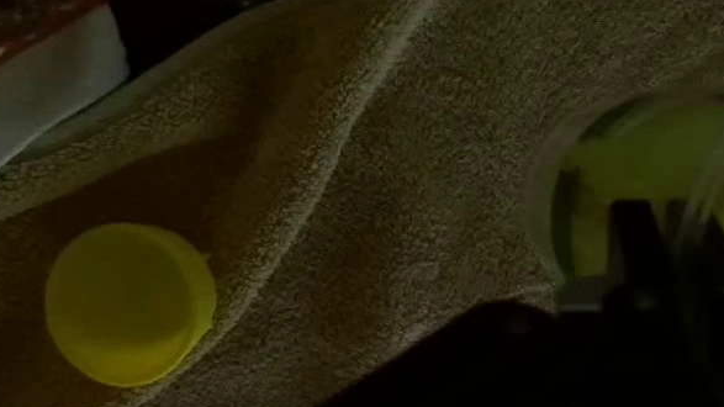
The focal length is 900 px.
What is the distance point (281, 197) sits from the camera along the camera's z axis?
367 millimetres

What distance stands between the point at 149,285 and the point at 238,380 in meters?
0.093

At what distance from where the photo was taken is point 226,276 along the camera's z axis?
14.78 inches

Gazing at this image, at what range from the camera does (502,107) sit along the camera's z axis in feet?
1.286

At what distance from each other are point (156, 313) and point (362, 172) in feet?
0.323

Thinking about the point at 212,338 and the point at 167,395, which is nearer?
the point at 212,338

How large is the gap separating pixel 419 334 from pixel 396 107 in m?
0.121

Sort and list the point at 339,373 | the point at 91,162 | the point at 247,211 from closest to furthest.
1. the point at 91,162
2. the point at 247,211
3. the point at 339,373

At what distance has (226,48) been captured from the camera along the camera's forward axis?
34.9 centimetres

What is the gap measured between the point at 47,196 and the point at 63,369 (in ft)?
0.265

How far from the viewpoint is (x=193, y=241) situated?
375 millimetres

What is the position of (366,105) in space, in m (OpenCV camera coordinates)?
(0.003, -0.041, 0.377)

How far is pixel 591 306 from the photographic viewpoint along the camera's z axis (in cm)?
13.2

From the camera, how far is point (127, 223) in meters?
0.374

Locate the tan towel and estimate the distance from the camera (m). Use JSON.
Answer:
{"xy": [447, 185], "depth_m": 0.405}

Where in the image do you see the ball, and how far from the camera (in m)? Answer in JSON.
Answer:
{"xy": [681, 149], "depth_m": 0.177}

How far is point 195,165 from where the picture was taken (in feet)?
1.200

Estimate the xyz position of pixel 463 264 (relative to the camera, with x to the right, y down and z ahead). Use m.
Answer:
(0.048, 0.029, 0.429)

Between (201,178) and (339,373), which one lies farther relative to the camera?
(339,373)
